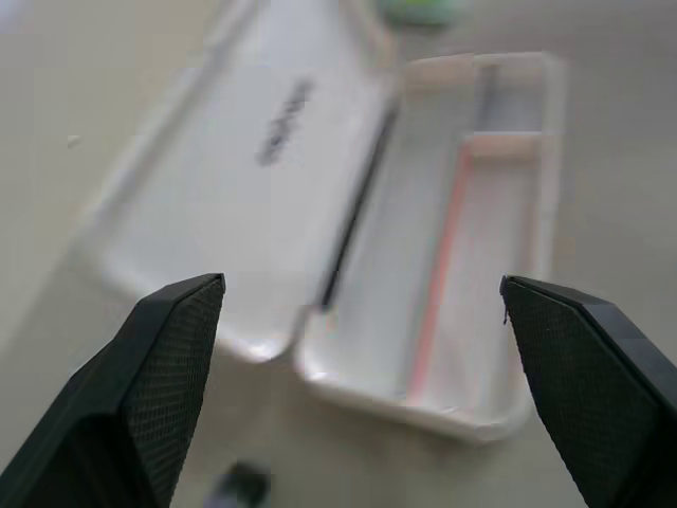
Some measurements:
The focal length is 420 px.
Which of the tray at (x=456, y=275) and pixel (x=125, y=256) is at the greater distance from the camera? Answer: tray at (x=456, y=275)
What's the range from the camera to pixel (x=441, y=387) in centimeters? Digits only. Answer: 15.2
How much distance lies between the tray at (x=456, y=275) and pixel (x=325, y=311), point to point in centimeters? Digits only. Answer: 5.9
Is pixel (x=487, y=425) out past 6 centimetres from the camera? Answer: Yes
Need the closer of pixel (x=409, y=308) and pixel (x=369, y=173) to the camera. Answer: pixel (x=409, y=308)
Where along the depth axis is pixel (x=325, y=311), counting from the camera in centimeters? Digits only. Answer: 18.6
